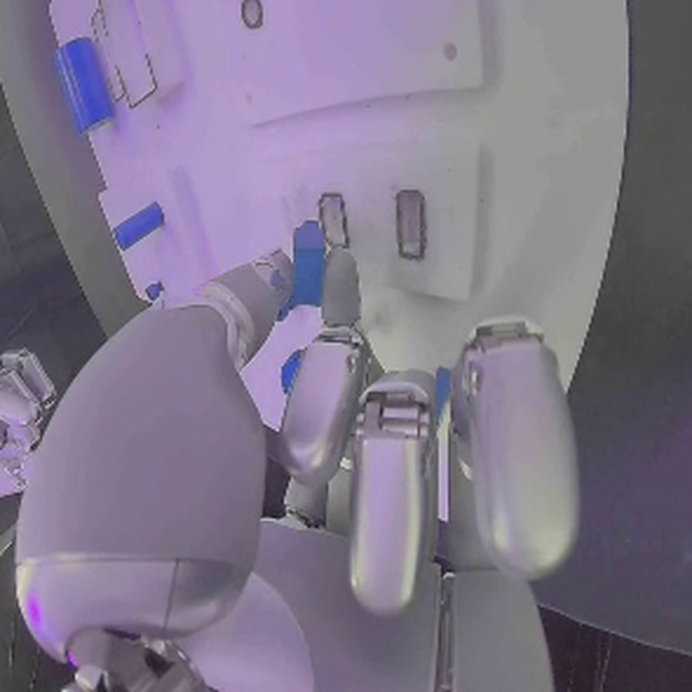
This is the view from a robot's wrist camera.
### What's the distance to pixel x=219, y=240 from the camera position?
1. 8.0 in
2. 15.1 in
1

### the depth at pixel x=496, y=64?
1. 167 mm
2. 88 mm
2

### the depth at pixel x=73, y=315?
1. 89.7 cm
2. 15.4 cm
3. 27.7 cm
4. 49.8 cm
1

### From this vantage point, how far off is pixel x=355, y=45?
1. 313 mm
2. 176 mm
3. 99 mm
3

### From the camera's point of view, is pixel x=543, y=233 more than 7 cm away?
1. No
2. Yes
2

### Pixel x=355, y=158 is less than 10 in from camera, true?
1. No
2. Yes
2

